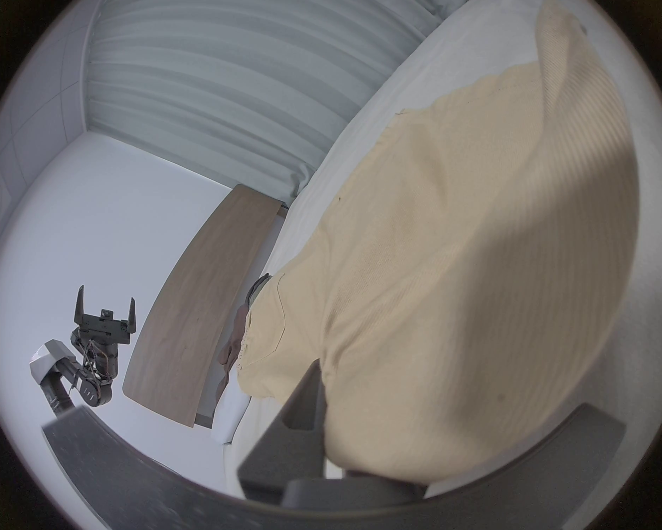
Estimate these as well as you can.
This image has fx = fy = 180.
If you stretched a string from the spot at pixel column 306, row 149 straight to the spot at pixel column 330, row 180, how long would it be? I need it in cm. About 78.4 cm
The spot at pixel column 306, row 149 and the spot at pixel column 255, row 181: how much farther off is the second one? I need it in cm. About 16.5 cm
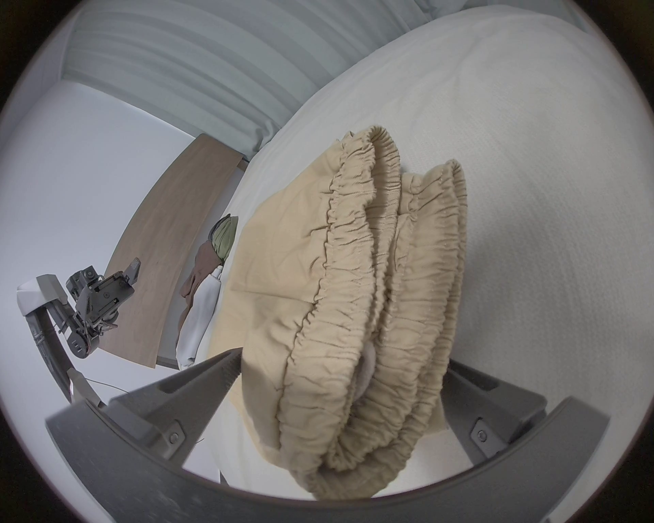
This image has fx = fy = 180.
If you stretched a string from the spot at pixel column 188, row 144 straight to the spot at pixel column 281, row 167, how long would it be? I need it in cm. About 126.1 cm
